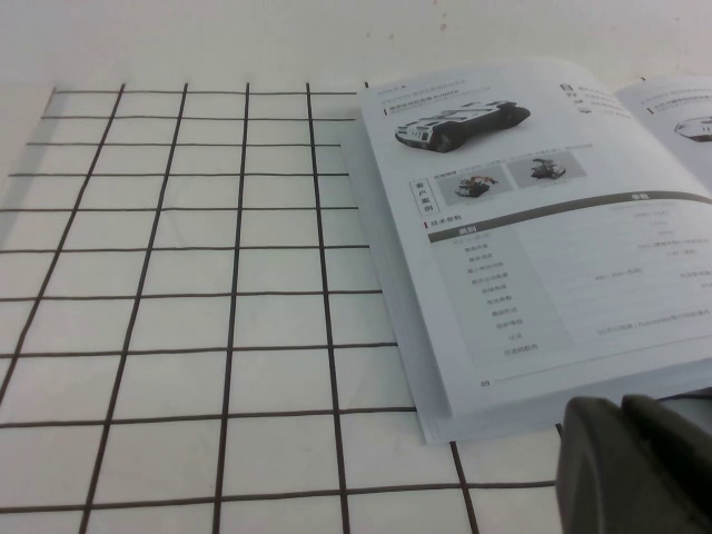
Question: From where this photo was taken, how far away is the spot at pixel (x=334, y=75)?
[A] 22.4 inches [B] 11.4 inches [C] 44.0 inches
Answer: [A]

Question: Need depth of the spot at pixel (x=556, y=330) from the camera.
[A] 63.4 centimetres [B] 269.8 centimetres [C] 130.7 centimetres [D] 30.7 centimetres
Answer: [D]

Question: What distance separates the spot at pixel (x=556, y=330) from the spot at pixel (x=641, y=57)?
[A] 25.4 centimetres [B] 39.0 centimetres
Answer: [B]

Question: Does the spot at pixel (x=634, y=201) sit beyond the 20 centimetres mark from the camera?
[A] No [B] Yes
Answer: [B]

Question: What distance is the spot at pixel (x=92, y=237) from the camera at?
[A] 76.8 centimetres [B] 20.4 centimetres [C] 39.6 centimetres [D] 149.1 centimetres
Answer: [C]

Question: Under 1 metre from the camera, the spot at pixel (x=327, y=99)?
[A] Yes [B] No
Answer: [A]

